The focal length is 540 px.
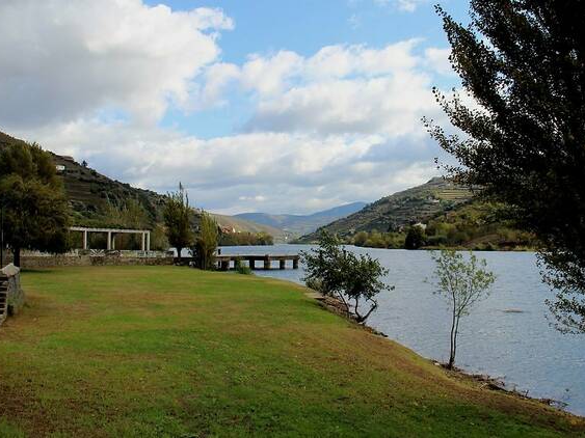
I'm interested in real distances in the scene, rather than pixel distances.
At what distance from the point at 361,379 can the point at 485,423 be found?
136 inches

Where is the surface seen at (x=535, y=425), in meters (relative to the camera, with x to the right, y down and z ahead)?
(5.15, 4.37, 11.14)

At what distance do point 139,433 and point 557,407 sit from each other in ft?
46.2

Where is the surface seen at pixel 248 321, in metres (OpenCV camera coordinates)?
(-1.63, 3.86, 20.55)

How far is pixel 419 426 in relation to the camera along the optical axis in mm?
9785

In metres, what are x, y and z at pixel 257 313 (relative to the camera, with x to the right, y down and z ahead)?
(-1.45, 3.95, 22.64)

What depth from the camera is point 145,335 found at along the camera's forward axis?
1656 cm

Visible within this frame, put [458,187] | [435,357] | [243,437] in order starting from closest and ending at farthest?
[243,437], [458,187], [435,357]

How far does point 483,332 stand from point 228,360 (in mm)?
20963

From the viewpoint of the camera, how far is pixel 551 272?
47.6 feet

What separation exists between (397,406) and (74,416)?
238 inches

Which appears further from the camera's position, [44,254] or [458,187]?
[44,254]

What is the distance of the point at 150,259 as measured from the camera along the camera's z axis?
62815 mm

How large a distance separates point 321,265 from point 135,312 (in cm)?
1150

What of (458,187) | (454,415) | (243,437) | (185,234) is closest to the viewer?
(243,437)

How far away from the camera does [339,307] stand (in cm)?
3251

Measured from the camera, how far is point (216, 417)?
31.1 ft

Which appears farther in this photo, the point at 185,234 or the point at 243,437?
the point at 185,234

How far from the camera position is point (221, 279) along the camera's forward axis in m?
41.4

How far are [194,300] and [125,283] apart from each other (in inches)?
368

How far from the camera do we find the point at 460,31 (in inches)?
463

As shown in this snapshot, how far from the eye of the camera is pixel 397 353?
1947 centimetres

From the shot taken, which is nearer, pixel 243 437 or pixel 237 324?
pixel 243 437
